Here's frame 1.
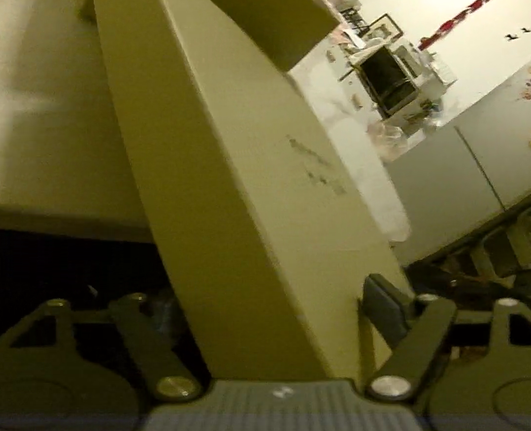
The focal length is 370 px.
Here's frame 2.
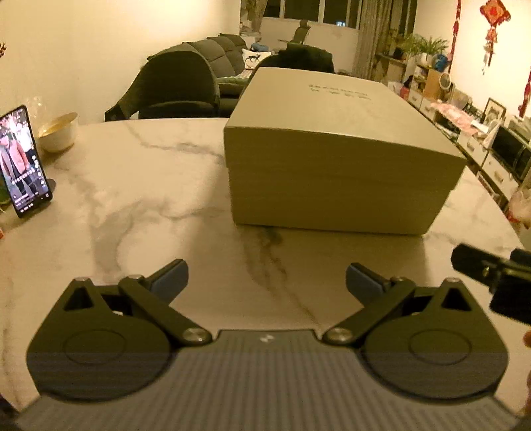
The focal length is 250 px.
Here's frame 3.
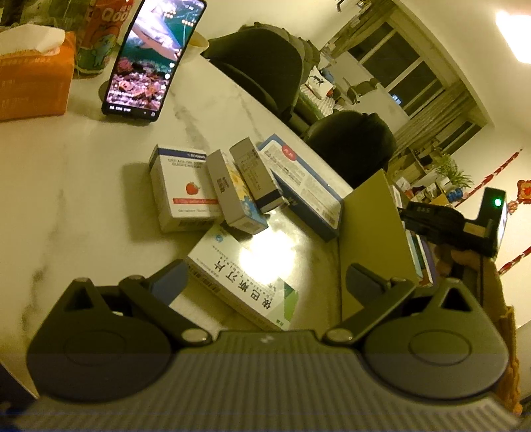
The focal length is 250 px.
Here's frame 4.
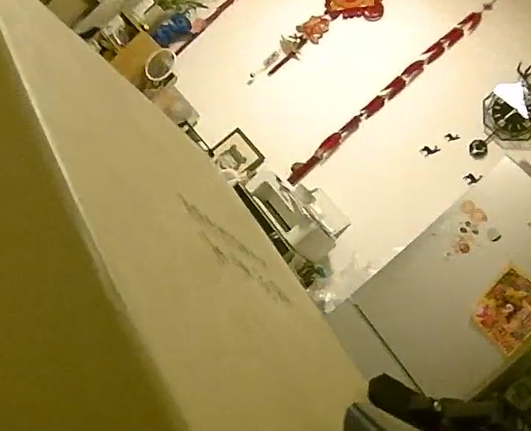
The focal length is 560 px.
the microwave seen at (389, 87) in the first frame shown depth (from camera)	2.163 m.
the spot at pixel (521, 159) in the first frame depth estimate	1.270 m.
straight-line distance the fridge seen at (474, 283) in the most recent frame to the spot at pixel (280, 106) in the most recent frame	1.740 m.
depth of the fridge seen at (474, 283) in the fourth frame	1.592 m.
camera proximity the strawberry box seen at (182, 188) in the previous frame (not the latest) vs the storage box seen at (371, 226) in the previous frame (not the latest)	The strawberry box.
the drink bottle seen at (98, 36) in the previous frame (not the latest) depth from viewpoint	0.196 m.
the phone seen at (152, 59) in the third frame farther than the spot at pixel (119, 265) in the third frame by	0.055 m.
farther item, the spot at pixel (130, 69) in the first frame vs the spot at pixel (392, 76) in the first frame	The spot at pixel (392, 76) in the first frame.
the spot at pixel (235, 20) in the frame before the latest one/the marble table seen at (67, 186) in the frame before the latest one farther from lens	The spot at pixel (235, 20) in the frame before the latest one.
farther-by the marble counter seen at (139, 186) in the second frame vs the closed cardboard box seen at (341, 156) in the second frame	0.116 m.
